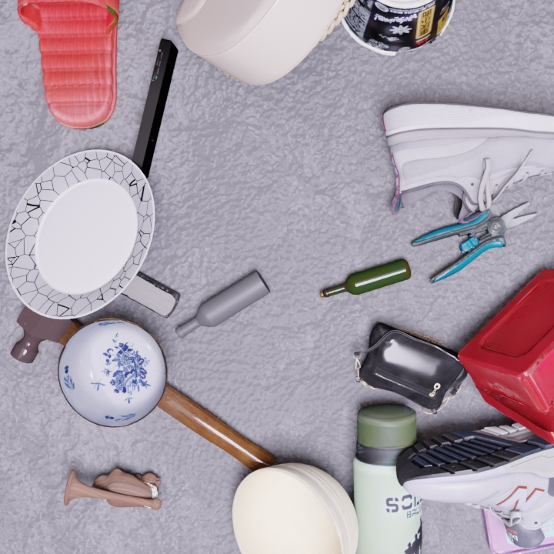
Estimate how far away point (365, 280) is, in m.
0.79
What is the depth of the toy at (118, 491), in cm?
78.1
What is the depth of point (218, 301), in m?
0.78
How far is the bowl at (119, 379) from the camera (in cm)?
74.9
